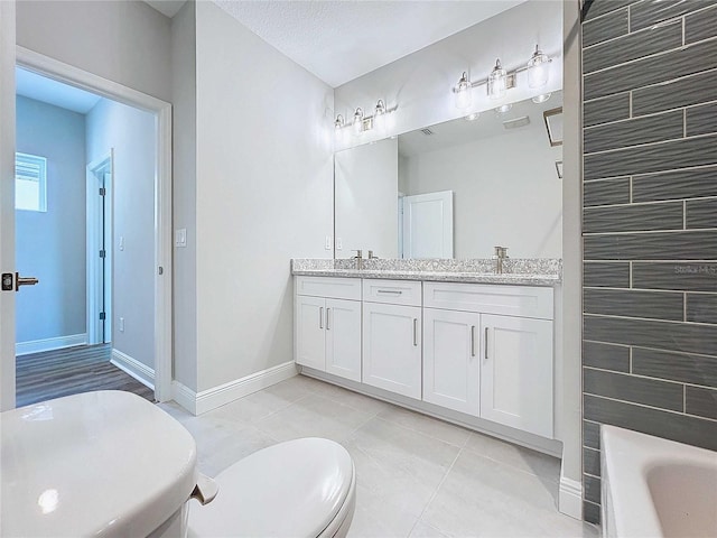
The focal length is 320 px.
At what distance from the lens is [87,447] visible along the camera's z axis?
496mm

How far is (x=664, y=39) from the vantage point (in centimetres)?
106

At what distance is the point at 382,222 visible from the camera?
268cm

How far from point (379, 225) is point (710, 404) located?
209 centimetres

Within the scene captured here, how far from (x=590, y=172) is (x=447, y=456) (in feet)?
4.58

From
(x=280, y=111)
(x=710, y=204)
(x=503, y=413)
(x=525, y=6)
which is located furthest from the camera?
(x=280, y=111)

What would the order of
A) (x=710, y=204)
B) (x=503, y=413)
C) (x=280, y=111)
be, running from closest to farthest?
(x=710, y=204) → (x=503, y=413) → (x=280, y=111)

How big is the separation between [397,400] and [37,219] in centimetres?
405

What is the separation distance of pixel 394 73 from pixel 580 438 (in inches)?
104

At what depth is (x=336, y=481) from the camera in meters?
0.75

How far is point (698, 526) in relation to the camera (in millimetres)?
870

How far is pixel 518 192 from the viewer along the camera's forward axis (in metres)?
2.03

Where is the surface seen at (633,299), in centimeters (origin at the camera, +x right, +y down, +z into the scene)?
(94, 11, 110)

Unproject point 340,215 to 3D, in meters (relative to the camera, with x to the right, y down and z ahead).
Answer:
(-0.17, -0.49, 2.96)

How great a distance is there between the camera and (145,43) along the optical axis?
6.70 feet

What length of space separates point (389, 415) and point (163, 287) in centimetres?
168

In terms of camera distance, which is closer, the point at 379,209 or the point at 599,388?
the point at 599,388

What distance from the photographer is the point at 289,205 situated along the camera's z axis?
8.44ft

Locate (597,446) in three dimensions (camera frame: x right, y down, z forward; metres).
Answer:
(0.86, 0.64, 1.16)

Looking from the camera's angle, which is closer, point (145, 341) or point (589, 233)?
point (589, 233)

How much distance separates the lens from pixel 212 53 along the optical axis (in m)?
2.04

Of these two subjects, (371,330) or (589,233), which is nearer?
(589,233)

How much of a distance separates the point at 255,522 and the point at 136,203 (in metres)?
2.81
